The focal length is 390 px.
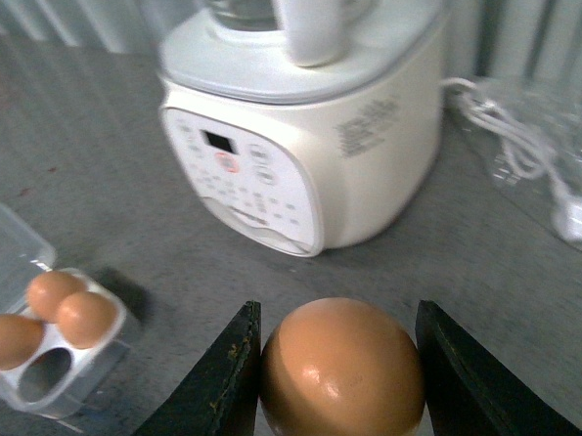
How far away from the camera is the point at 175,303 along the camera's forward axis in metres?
0.354

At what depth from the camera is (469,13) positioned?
1.214ft

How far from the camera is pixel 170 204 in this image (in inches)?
17.59

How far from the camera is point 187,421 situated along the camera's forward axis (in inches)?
2.41

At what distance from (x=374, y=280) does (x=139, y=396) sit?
210 millimetres

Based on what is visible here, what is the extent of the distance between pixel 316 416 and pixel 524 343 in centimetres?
25.7

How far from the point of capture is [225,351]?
78 millimetres

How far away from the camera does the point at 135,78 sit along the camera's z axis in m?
0.694

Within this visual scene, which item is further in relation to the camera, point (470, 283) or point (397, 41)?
point (470, 283)

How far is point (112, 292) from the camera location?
38.0 centimetres

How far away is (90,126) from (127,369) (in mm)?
434

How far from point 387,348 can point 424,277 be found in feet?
0.837

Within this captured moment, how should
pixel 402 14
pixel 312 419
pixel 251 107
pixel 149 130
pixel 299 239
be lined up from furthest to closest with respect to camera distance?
pixel 149 130, pixel 299 239, pixel 402 14, pixel 251 107, pixel 312 419

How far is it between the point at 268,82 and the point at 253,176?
2.71 inches

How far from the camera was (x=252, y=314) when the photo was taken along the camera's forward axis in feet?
0.301

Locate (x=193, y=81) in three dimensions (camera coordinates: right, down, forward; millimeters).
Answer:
(-65, -90, 261)

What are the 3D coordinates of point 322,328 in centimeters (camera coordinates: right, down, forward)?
(0.7, 2.5, 8.6)

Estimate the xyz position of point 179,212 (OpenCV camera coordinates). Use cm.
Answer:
(-12.3, -0.6, 43.5)

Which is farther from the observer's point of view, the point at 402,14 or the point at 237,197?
the point at 237,197

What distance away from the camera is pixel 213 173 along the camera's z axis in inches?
12.37

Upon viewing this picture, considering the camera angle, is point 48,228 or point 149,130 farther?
point 149,130

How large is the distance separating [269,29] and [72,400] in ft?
1.012

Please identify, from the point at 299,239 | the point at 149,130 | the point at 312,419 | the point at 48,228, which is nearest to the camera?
the point at 312,419
